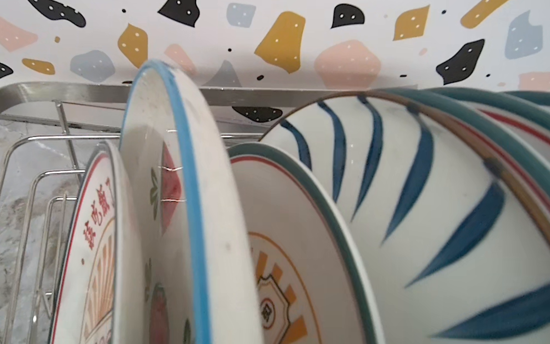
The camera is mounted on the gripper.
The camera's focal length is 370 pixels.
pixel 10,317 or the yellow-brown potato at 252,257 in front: Not in this picture.
